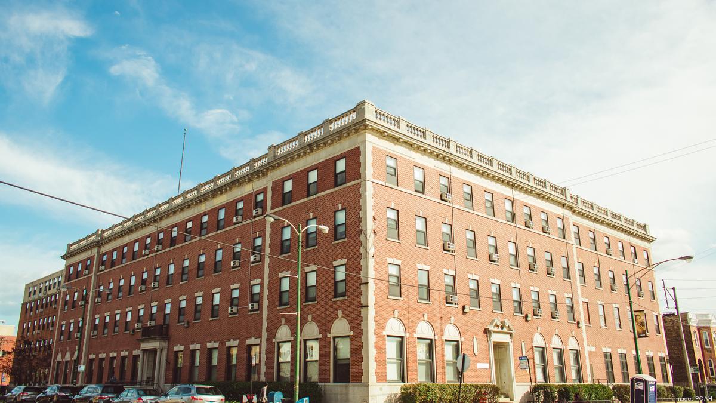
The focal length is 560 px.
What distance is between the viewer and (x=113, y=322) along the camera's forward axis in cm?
5322

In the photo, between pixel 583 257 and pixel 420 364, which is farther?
pixel 583 257

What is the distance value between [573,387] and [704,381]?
55.8 metres

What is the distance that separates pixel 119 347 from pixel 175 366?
10.3 metres

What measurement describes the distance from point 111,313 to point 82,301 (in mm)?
8307

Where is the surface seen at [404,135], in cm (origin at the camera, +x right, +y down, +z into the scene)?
(288, -404, 3428)

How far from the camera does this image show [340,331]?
30.6m

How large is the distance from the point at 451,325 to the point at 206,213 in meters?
22.4

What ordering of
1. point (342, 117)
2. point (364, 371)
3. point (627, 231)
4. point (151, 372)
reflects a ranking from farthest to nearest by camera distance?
point (627, 231) > point (151, 372) > point (342, 117) > point (364, 371)

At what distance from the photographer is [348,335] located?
98.7 feet

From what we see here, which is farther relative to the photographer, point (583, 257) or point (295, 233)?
point (583, 257)

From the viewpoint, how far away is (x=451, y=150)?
37.8 metres

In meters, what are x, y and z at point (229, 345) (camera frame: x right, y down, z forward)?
(-8.81, 9.85, 38.16)

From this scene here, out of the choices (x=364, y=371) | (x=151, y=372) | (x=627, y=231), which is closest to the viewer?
(x=364, y=371)

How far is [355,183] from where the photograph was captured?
32.4m

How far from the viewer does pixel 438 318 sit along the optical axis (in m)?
32.8

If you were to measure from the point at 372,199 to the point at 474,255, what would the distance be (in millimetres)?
9606

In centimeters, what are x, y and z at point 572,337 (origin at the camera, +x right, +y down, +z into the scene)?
(1642, 1037, 4262)

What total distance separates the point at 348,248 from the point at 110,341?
3238 cm

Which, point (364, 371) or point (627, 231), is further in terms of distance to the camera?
point (627, 231)

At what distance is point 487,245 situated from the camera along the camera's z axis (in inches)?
1512

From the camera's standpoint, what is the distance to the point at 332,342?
30.9 metres

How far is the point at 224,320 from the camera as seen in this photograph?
130 feet
